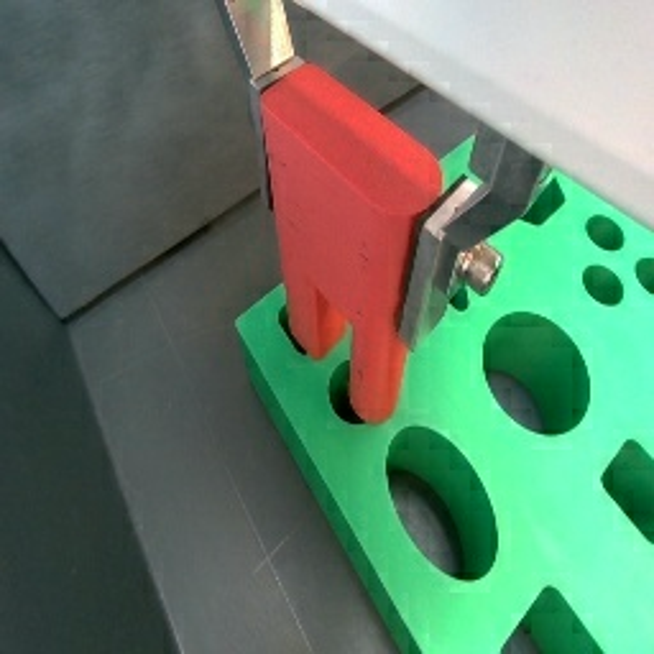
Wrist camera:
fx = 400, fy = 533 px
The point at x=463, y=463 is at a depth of 7 inches.
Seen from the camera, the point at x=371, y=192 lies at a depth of 4 inches.
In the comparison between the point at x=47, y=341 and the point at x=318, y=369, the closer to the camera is the point at x=318, y=369.
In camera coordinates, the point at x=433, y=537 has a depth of 8 inches.
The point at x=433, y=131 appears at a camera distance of 14 inches.
